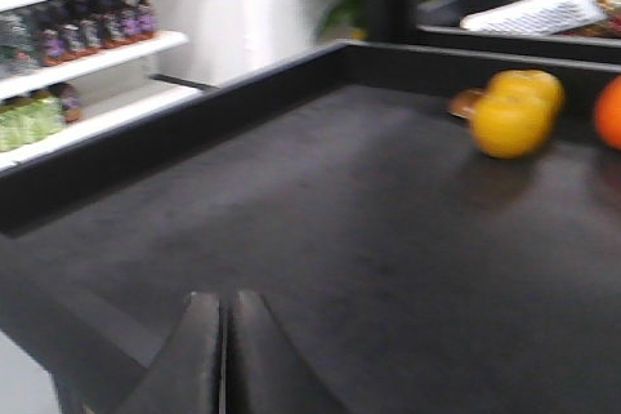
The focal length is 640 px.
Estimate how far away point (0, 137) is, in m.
2.489
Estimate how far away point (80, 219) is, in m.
0.747
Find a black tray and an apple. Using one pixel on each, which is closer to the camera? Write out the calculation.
Black tray: at (450, 284), depth ≈ 55.9 cm
Apple: at (510, 124), depth ≈ 73.5 cm
Compare the depths: 55.9 < 73.5
Answer: black tray
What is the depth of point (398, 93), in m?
1.029
